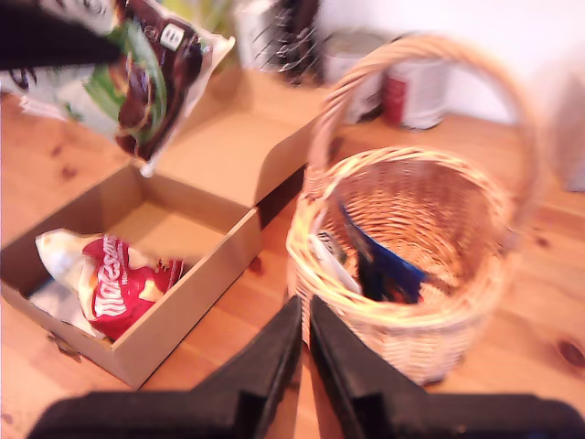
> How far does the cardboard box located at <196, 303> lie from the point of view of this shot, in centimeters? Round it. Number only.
41
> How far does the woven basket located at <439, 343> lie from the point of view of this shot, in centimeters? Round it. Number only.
31
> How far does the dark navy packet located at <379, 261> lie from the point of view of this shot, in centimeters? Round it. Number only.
31
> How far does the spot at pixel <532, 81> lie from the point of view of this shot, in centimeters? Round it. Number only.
64
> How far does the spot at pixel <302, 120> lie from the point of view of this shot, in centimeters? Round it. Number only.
62
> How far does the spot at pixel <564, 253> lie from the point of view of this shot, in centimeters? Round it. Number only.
49
